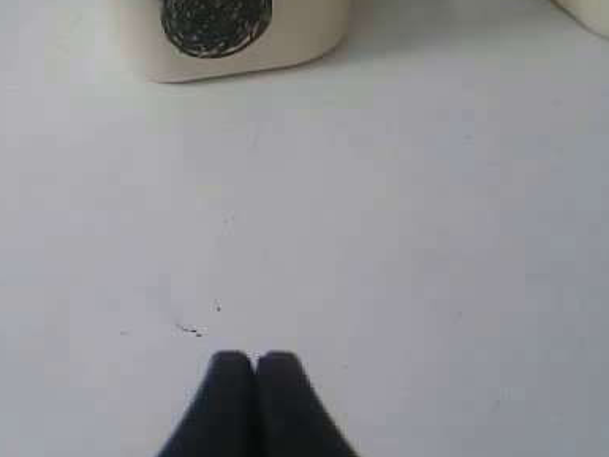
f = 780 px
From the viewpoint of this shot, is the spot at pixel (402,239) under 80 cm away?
Yep.
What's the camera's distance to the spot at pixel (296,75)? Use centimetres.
Roughly 49.7 cm.
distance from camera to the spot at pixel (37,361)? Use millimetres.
Roughly 323 mm.
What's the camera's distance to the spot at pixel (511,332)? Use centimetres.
Roughly 31.6 cm.
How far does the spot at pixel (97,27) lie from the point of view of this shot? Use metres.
Roughly 0.592 m.
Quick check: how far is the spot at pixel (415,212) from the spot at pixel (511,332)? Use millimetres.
Roughly 85 mm.
